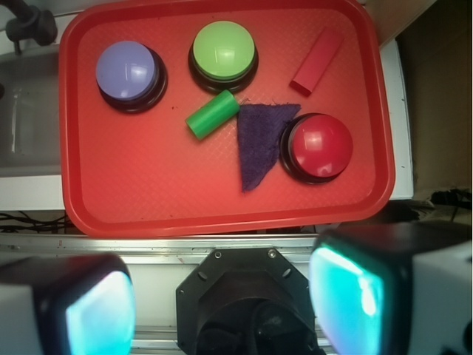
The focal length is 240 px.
(1) Toward the purple cloth at column 259, row 140, how far does the small green cylinder at column 211, row 114 need to go in each camera direction: left/right, up/down, forward/back?
Solution: Right by 56 millimetres / down by 29 millimetres / forward by 9 millimetres
(2) Should the red button at column 319, row 146 go left or right if it is to be horizontally centred in this photo?
Solution: Left
(3) Pretend the robot grabs the red rectangular block at column 315, row 62 and brings it to the lavender-blue button at column 127, row 71. Does the gripper carry it left or right in the frame?
Solution: Left
(4) To end up at the red rectangular block at column 315, row 62, should the red tray at column 147, row 200 be nudged left or right?
Solution: Right
